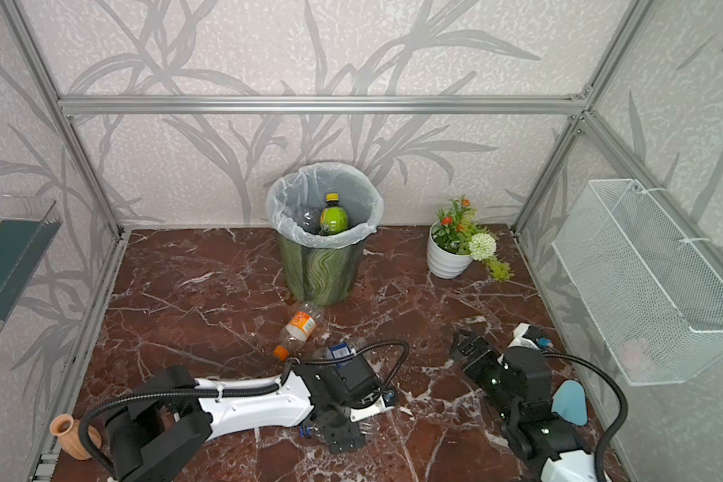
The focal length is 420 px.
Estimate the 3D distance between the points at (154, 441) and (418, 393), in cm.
63.2
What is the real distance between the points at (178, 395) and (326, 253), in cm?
47.1
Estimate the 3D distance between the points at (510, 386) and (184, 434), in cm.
48.0
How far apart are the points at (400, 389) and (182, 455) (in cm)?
59.5
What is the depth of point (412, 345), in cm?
99.0
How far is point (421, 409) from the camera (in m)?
0.895
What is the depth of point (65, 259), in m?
1.029
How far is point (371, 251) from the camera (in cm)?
117.5
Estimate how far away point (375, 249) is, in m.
1.183
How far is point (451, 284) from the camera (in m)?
1.110
